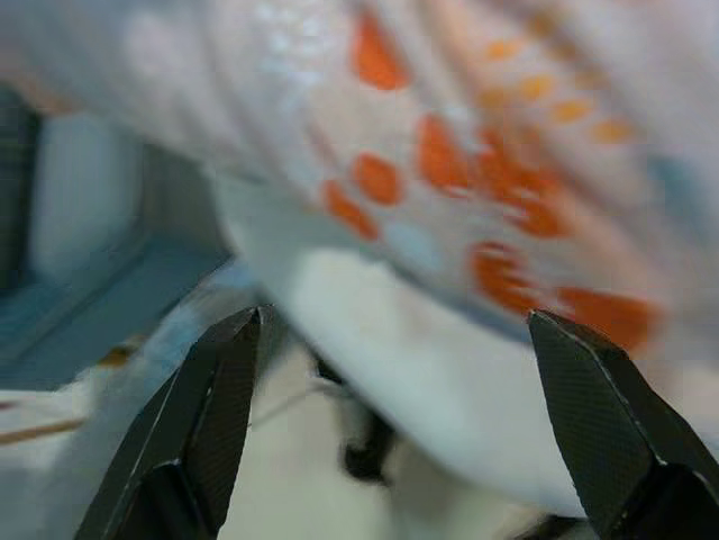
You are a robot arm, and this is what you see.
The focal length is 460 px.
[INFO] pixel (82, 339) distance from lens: 866 millimetres.
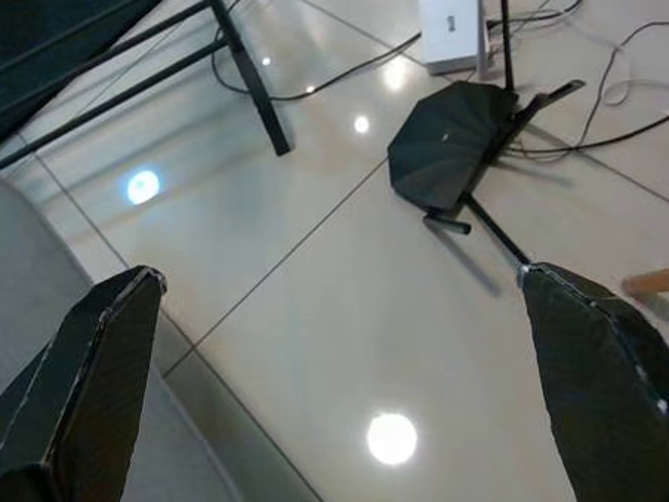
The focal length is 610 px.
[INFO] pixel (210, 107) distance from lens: 1136 millimetres.
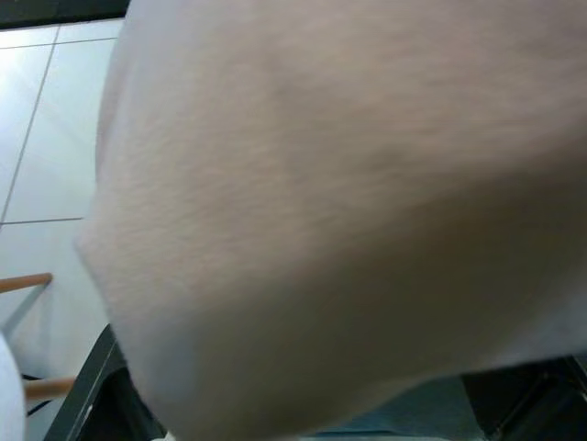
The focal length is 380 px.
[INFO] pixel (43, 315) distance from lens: 749 millimetres.
